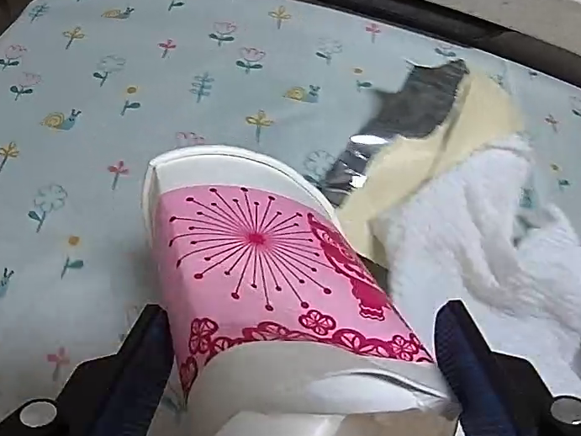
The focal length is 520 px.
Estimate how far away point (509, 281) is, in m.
0.20
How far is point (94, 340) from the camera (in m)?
0.19
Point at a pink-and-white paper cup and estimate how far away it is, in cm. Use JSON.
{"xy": [319, 400], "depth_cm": 8.3}
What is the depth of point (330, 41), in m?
0.33
